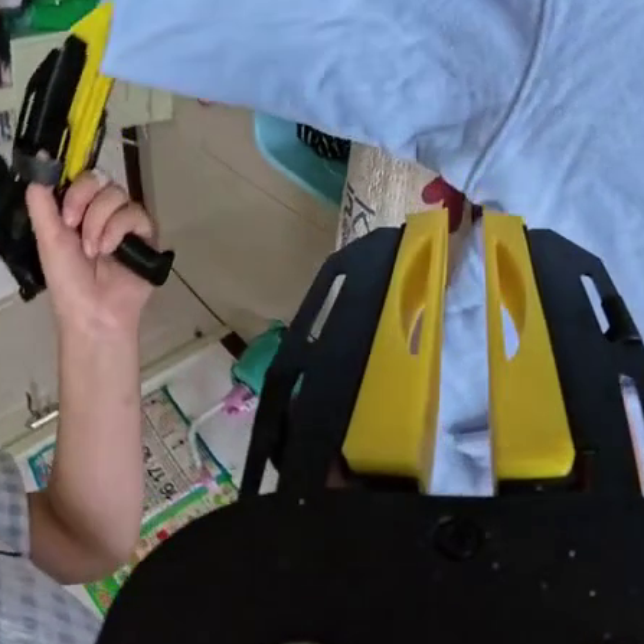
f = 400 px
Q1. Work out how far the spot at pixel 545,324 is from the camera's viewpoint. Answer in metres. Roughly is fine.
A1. 0.07 m

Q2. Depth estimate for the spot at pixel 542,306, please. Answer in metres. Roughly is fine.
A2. 0.08 m

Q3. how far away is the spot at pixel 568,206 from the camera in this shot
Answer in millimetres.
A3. 210 mm

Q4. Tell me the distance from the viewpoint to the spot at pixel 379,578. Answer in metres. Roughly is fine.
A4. 0.05 m

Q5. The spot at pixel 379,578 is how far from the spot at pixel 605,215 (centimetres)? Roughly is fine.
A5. 24 cm

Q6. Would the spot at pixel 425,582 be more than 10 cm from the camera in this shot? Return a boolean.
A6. false

